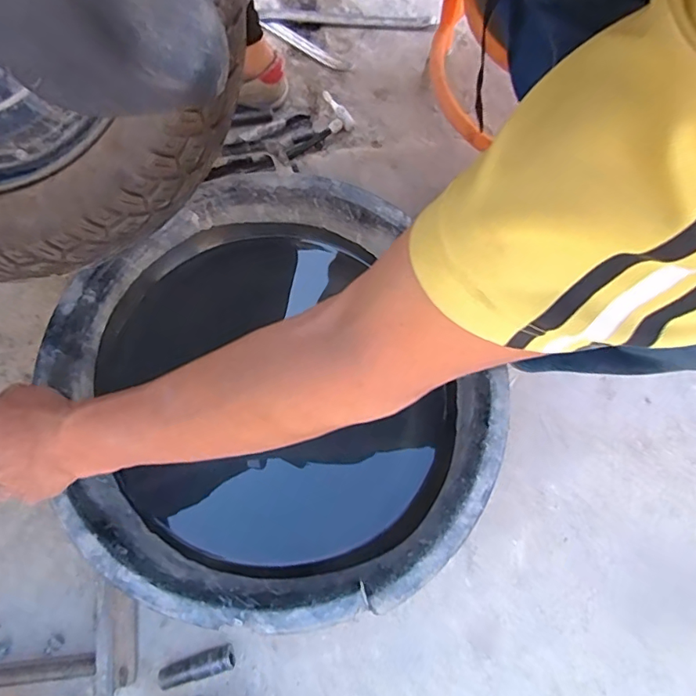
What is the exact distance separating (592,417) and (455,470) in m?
0.229

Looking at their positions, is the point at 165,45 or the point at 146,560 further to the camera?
the point at 146,560

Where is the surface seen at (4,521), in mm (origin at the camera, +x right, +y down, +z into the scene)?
(-411, 207, 605)

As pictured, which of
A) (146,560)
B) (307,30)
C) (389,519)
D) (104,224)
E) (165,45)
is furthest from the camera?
(307,30)

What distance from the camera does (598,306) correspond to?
0.180 meters

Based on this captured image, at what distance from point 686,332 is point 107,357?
0.551m

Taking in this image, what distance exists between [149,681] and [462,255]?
599 millimetres

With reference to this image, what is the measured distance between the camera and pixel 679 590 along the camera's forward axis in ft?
1.833

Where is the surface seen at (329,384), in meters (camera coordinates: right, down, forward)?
(-0.009, 0.018, 0.251)

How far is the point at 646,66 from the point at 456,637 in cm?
57.6

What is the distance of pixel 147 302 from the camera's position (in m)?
0.589

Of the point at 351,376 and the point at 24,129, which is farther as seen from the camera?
the point at 24,129

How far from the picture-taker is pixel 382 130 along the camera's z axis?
0.763 meters

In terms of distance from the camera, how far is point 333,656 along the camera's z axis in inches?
21.90

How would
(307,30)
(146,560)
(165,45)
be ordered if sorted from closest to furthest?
(165,45) → (146,560) → (307,30)

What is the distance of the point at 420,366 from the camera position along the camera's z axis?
0.766ft

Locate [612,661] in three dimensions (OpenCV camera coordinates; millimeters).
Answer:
(293, 348, 544)

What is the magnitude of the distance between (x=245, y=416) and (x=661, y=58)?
231 millimetres

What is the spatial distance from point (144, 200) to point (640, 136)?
331 millimetres

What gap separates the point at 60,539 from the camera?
0.590m

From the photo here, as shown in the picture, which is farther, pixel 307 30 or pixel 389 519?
pixel 307 30

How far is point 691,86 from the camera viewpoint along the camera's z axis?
0.135 m

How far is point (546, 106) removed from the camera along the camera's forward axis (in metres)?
0.174
